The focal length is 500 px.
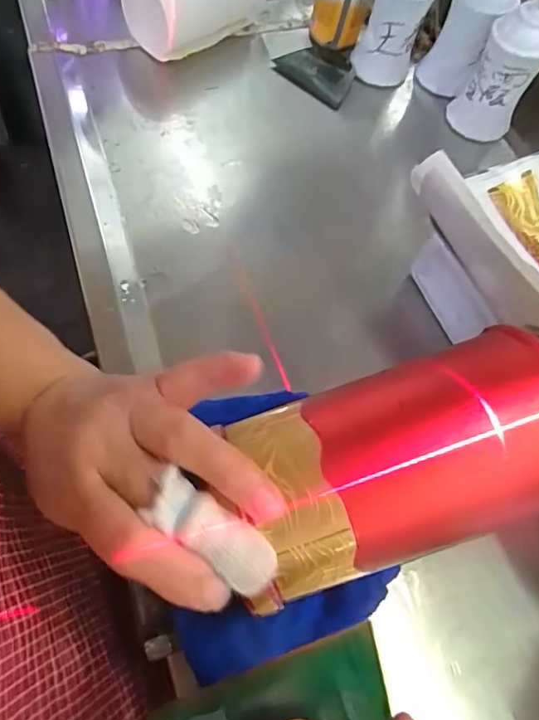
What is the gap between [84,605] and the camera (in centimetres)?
27.8

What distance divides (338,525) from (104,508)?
0.310 ft

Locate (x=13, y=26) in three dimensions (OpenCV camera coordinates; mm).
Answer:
(-767, -986, 1426)

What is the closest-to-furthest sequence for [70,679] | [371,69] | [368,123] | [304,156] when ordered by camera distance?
[70,679], [371,69], [368,123], [304,156]

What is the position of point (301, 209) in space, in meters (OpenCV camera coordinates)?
(0.039, -0.215, 0.729)

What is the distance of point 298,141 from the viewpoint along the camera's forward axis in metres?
0.625

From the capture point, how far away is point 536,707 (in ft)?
1.074

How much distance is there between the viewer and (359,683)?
0.190 meters

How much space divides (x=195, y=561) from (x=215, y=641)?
0.286 ft

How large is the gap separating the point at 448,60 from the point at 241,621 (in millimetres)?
527

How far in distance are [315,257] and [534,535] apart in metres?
0.507

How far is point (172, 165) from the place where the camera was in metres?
0.441

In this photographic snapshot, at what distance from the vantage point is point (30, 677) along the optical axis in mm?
223

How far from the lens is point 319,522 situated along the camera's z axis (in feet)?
0.689

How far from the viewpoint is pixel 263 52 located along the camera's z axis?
547 millimetres

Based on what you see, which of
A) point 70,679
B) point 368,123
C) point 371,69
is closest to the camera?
point 70,679

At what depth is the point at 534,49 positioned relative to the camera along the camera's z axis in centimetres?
44.2

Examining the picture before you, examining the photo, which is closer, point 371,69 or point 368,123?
point 371,69

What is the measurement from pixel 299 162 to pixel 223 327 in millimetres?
290

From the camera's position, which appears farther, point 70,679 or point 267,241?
point 267,241

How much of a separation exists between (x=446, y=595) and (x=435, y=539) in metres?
0.110

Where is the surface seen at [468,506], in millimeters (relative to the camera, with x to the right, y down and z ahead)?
(84, 63, 228)
